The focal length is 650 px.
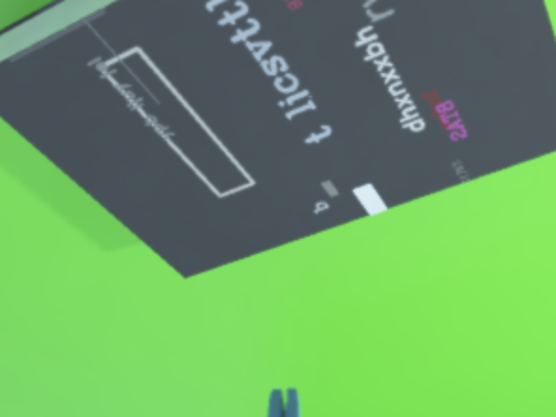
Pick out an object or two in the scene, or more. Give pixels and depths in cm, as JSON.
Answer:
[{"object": "book", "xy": [303, 49], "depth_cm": 20.3}]

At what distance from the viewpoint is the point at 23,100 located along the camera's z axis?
0.741 ft

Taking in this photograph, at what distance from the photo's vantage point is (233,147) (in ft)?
0.774

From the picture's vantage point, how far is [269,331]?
0.381 m

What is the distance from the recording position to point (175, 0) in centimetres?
19.4

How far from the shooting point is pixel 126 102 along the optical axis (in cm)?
22.4
